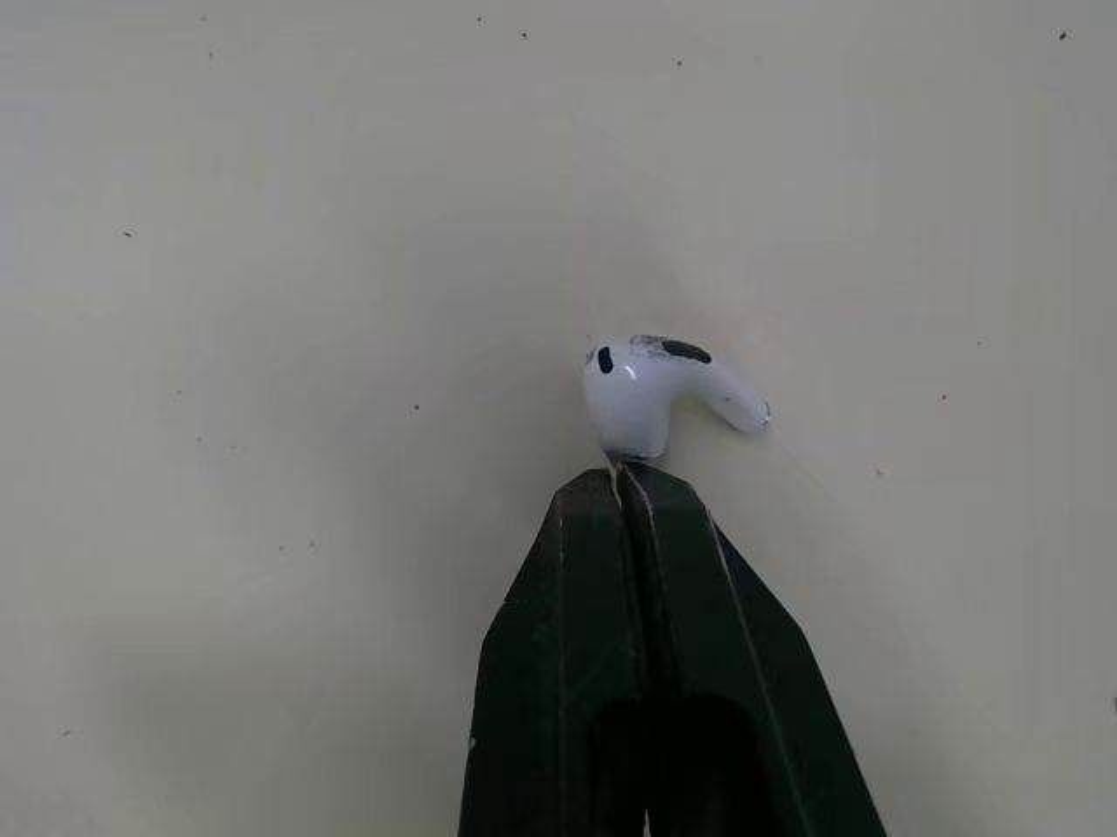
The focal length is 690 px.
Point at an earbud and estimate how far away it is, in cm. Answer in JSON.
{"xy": [634, 375], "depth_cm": 8.9}
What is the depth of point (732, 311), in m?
0.104
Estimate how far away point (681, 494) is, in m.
0.080
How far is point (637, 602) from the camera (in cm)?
6.8
